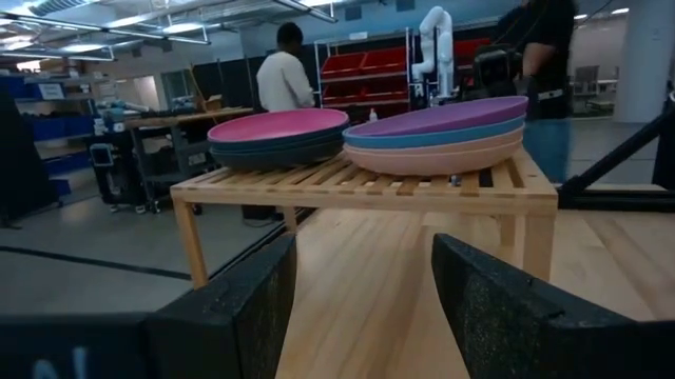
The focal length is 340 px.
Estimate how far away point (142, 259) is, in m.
2.841
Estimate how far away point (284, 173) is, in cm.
43.1
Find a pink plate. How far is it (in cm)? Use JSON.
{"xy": [270, 125], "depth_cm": 54.0}
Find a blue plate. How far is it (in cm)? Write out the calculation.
Position in the image: (479, 132)
Edge pixels: (345, 140), (518, 128)
Size in the image = √((518 - 345)² + (140 - 128)²) = 173 px
True size ≈ 17.1 cm
Depth = focal length · true size / size in the image = 340 · 17.1 / 173 = 33.6 cm
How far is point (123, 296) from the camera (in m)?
2.280
